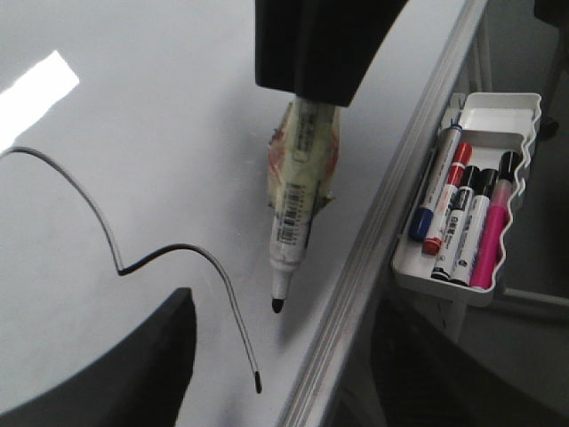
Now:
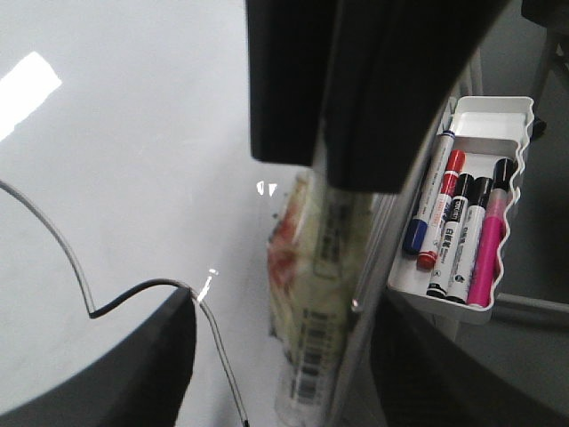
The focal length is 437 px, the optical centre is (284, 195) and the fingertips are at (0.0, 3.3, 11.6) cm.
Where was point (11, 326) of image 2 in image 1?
[47, 280]
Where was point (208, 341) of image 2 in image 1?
[223, 299]
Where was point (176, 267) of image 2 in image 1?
[196, 231]
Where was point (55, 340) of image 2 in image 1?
[88, 292]
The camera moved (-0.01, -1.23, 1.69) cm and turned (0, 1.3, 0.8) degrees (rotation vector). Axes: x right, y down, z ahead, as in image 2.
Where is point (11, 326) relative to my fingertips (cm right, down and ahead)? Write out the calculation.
Match in image 1: (47, 280)
Lens distortion: small
With the camera's turn undone = (47, 280) rotated by (0, -1.3, -0.8) degrees = (35, 284)
Parallax in y = 284 - 326 = -42 px
Pixels from centre = 284 - 195 = 89 px
Depth = (focal length · move down - pixels from centre · move ahead) / parallax = (437 · (-1.23) - 89 · 1.69) / (-42) = (-537.51 - 150.41) / (-42) = -687.92 / (-42) = 16.4 cm
Right of the camera = (x - centre x) · depth / focal length = (11 - 284) · 16.4 / 437 = -10.2 cm
Down from the camera = (y - centre y) · depth / focal length = (326 - 195) · 16.4 / 437 = 4.9 cm
From the fingertips = (right, down, depth) - fingertips = (-10.2, 4.9, 16.4) - (0.0, 3.3, 11.6) = (-10.2, 1.6, 4.8) cm
Between the fingers? no
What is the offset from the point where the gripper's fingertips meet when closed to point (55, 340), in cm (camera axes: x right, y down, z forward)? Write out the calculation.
Match in image 1: (88, 292)
Lens distortion: small
With the camera's turn undone = (88, 292) rotated by (0, -1.3, -0.8) degrees = (77, 296)
Parallax in y = 296 - 340 = -44 px
Pixels from centre = 296 - 195 = 101 px
Depth = (focal length · move down - pixels from centre · move ahead) / parallax = (437 · (-1.23) - 101 · 1.69) / (-44) = (-537.51 - 170.69) / (-44) = -708.2 / (-44) = 16.1 cm
Right of the camera ≈ -8.3 cm
Down from the camera ≈ 5.2 cm
From the fingertips = (right, down, depth) - fingertips = (-8.3, 5.2, 16.1) - (0.0, 3.3, 11.6) = (-8.3, 1.9, 4.5) cm
Between the fingers? no
